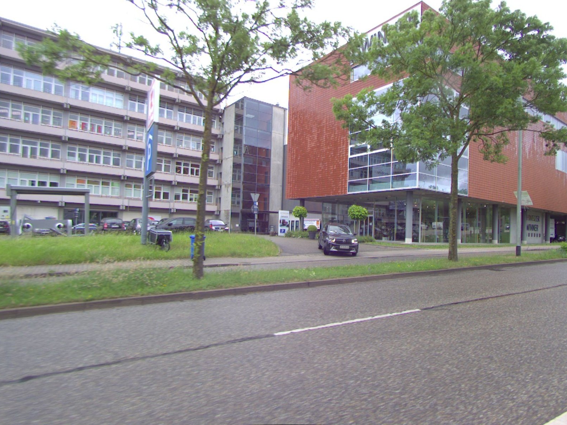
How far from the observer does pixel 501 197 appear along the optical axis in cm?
3424

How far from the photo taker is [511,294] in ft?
24.0

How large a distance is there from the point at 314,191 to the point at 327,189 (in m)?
2.04

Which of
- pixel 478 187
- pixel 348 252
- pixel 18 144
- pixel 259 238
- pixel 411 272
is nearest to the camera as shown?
pixel 411 272

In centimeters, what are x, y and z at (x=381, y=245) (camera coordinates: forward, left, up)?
(2289, -648, -210)

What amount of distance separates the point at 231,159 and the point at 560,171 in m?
46.3

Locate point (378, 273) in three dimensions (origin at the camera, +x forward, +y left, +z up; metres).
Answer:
(10.32, -2.84, -1.76)

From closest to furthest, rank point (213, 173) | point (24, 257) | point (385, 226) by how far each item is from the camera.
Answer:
point (24, 257) → point (385, 226) → point (213, 173)

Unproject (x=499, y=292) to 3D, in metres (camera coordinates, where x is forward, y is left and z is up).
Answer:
(7.66, -4.81, -1.71)

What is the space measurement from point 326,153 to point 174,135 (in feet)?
108

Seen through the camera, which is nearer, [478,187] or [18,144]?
[478,187]

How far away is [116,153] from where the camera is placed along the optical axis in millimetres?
57250

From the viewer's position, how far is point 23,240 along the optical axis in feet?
46.4

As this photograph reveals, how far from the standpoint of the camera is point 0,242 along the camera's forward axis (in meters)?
14.6

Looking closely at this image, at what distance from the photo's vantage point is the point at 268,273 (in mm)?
9214

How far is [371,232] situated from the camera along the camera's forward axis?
33.6m

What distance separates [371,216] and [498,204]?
17980 millimetres

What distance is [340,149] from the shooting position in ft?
106

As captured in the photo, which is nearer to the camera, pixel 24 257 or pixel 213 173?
pixel 24 257

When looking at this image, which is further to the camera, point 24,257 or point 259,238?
point 259,238

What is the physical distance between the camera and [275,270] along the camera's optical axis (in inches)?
384

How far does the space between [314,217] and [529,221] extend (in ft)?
90.8

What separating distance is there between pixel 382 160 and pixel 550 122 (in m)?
15.5
